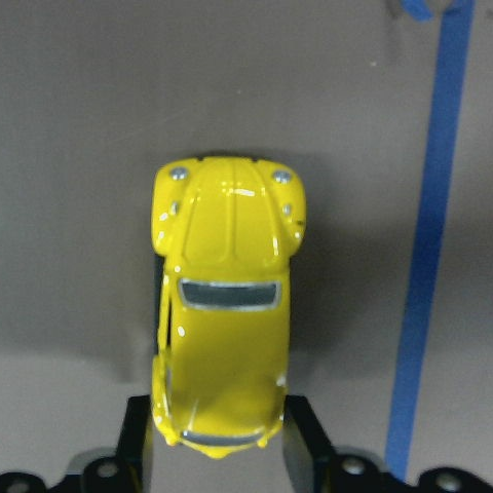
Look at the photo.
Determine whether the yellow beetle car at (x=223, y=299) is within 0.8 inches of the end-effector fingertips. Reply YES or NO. NO.
